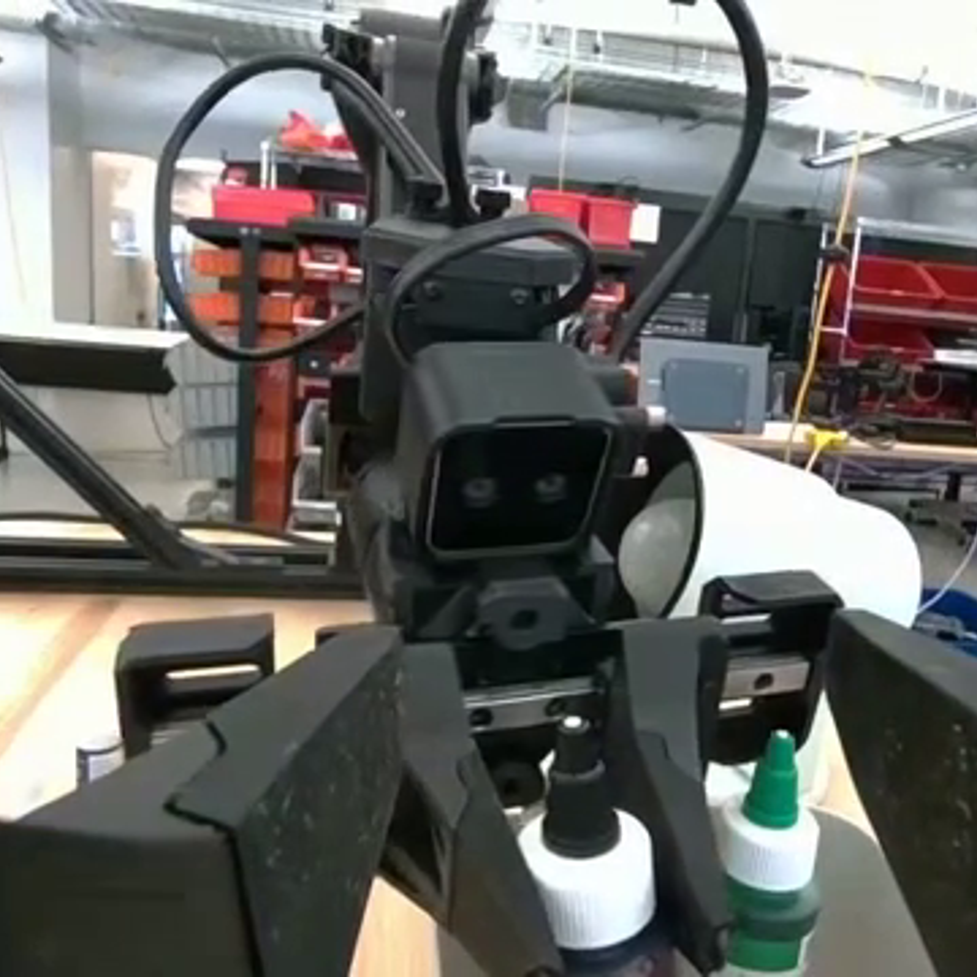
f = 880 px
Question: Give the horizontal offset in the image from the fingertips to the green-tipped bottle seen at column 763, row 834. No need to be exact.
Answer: 49 mm to the right

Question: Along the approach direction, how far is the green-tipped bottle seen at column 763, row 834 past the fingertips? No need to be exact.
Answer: 89 mm

